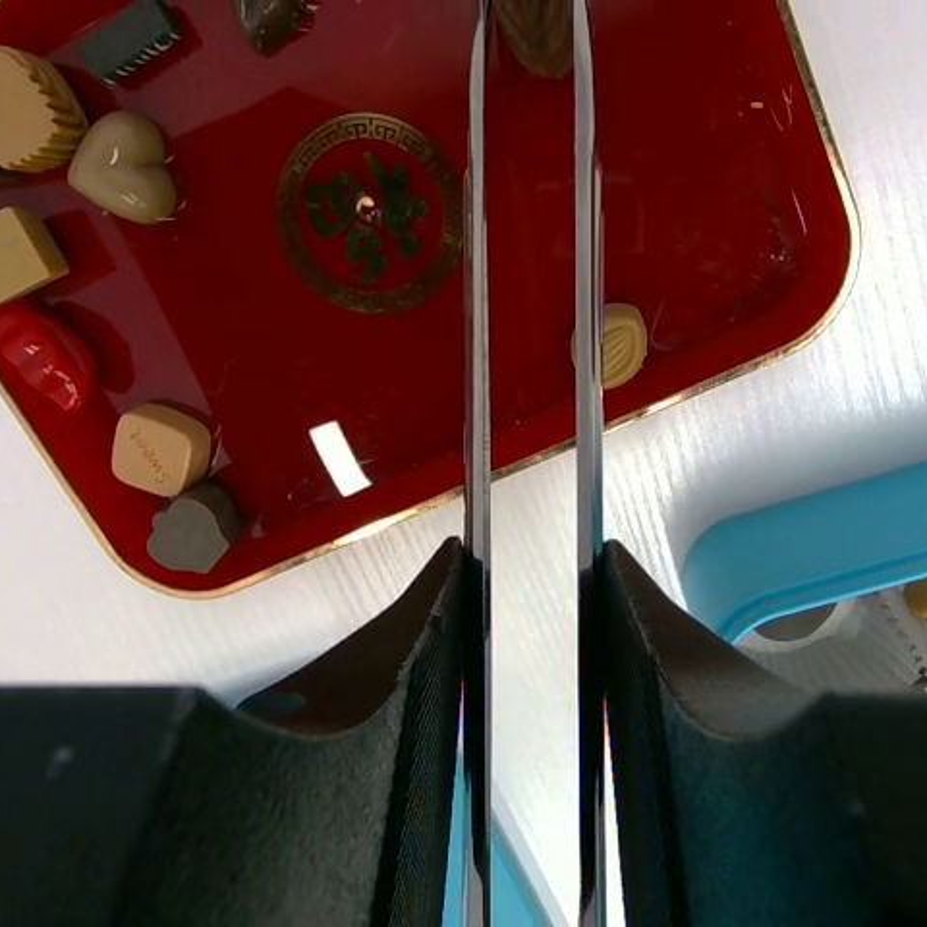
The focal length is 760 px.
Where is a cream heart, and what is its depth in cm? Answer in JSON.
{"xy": [126, 172], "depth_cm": 20.5}
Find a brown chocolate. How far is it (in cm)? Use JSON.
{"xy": [533, 29], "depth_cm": 18.7}
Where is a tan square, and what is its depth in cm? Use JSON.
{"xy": [6, 257], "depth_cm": 20.8}
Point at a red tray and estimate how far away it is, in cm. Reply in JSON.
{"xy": [742, 232], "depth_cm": 21.2}
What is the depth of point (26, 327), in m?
0.217
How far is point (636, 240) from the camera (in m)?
0.214
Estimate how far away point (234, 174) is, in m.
0.215
